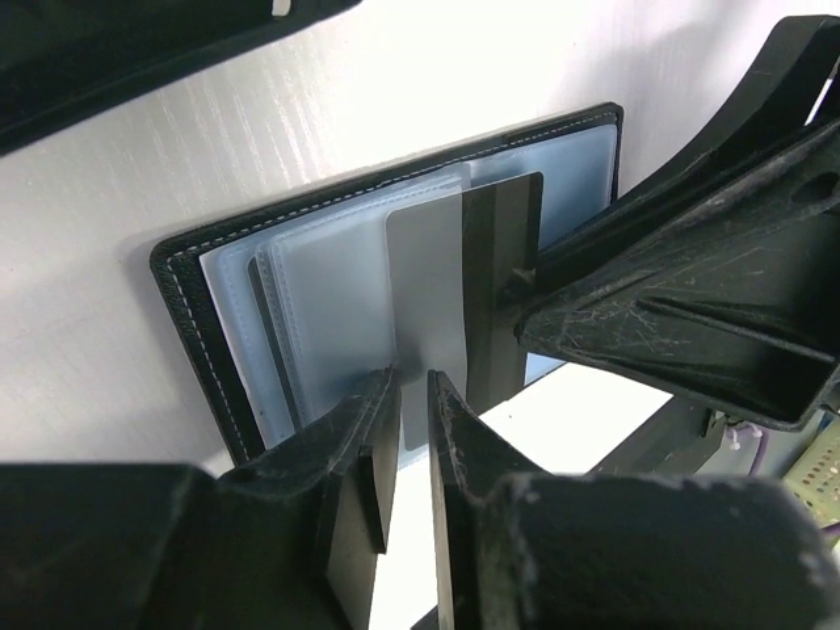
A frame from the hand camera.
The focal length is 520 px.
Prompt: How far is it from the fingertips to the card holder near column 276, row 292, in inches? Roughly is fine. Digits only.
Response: 2

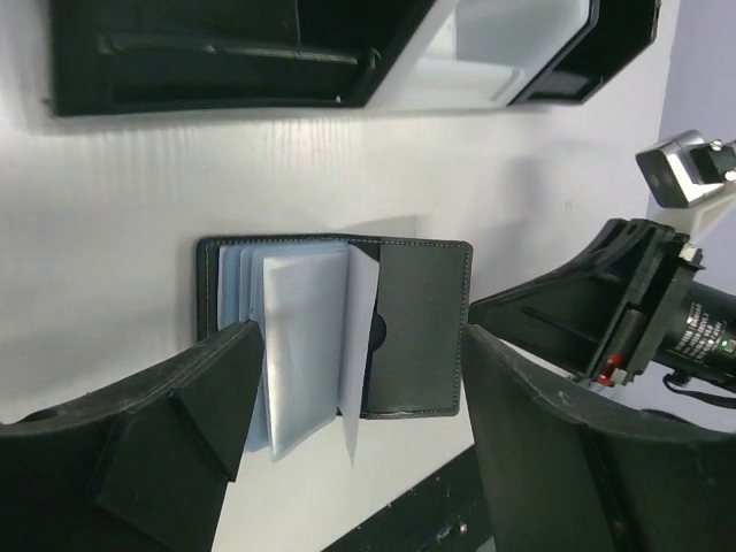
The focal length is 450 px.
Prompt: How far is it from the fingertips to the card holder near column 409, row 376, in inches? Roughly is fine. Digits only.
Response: 4

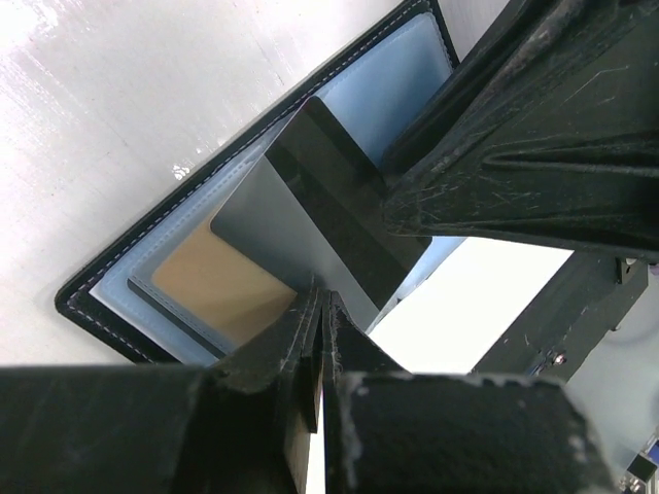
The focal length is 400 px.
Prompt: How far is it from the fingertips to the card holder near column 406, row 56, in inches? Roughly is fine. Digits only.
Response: 4

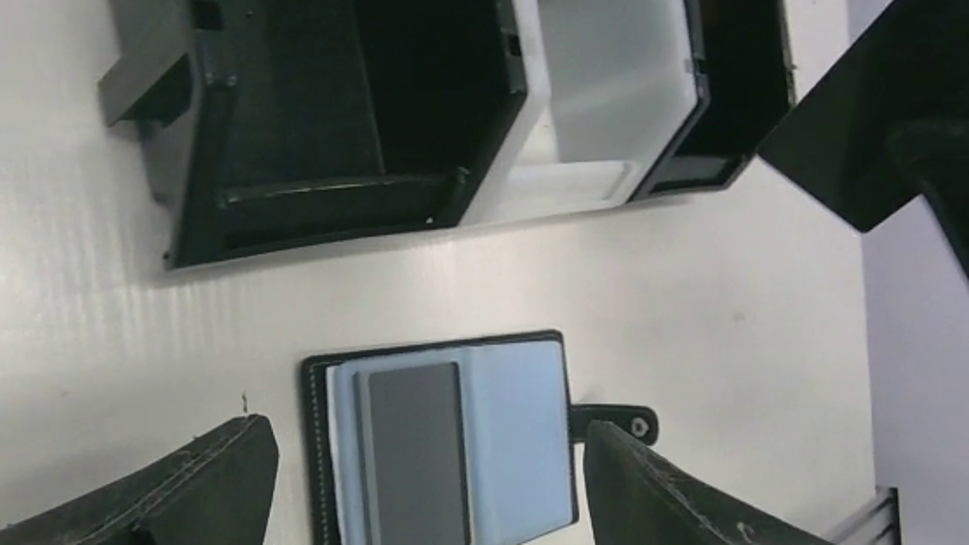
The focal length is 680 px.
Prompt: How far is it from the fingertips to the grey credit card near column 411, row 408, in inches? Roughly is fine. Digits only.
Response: 6

